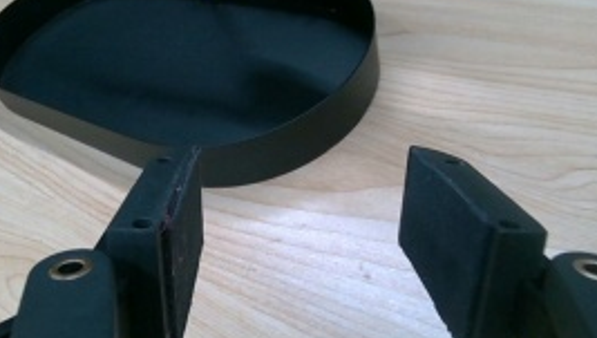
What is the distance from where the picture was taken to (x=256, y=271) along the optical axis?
20.1cm

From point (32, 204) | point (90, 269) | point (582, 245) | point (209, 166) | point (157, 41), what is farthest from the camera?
point (157, 41)

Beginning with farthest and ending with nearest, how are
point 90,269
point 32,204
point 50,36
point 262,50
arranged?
point 50,36, point 262,50, point 32,204, point 90,269

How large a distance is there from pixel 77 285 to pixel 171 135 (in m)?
0.208

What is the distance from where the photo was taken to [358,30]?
0.283m

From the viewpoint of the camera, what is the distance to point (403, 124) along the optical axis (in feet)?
0.779

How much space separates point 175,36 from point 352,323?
232mm

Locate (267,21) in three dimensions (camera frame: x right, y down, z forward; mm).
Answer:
(-21, -96, 314)

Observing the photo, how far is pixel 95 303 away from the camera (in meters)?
0.060

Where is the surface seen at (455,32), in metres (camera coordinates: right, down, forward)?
(0.085, -0.075, 0.274)

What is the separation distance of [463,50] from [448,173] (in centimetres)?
19.4

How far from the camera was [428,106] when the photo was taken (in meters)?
0.241

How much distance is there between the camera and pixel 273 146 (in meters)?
0.214

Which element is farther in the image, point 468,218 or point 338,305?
point 338,305

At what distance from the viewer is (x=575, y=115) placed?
0.221 meters

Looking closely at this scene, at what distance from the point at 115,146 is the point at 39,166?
6.3 centimetres

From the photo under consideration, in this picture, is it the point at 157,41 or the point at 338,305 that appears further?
the point at 157,41

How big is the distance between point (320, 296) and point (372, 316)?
0.82 inches

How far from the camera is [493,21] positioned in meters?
0.274

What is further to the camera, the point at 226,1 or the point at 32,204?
the point at 226,1

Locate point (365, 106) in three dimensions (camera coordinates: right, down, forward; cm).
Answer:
(3.3, -3.1, 24.4)

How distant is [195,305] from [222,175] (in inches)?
2.39

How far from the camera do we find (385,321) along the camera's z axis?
178 millimetres
